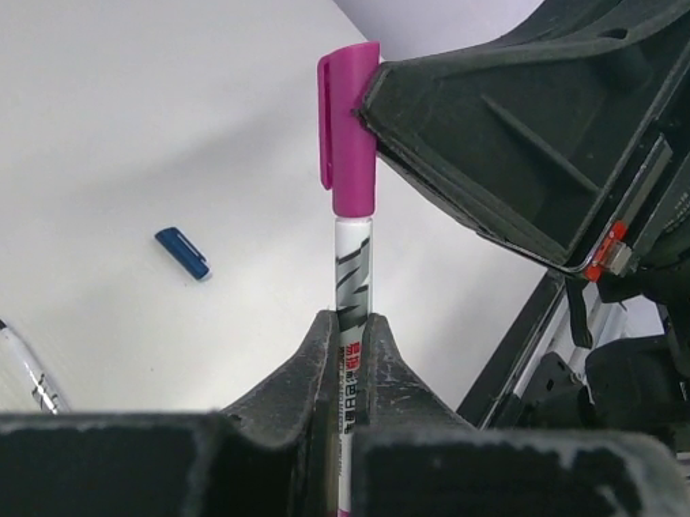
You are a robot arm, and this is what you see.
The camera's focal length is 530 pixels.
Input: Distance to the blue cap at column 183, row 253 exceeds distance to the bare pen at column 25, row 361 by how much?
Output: Roughly 3.0 in farther from the camera.
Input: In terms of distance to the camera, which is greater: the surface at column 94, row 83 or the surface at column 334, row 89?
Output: The surface at column 94, row 83, by depth.
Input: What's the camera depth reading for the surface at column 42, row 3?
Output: It's 16.5 in away.
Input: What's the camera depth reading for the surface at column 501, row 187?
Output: 5.8 in from the camera.
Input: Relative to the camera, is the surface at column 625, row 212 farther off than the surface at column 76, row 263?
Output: No.
